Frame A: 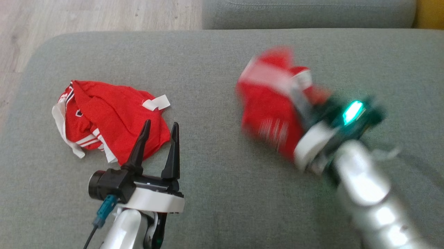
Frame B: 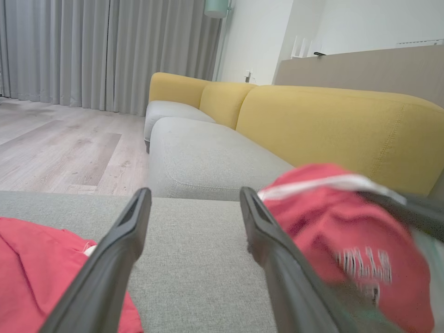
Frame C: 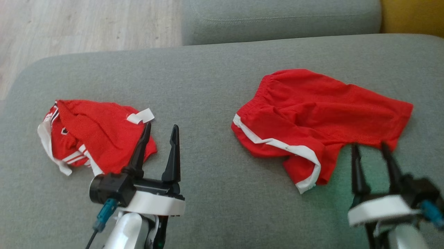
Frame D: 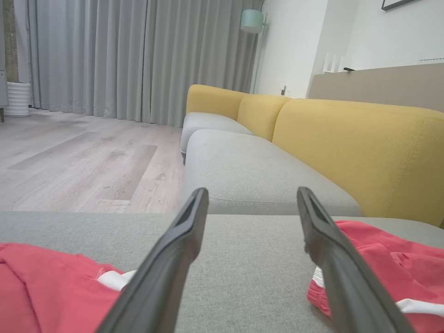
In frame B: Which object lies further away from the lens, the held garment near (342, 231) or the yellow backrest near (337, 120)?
The yellow backrest is farther.
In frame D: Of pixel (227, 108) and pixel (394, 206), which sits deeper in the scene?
I'd go with pixel (227, 108).
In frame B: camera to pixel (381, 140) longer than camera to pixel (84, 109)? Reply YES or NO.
NO
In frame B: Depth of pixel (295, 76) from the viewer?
Around 1647 mm.
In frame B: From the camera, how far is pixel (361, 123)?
Maybe 773 mm.
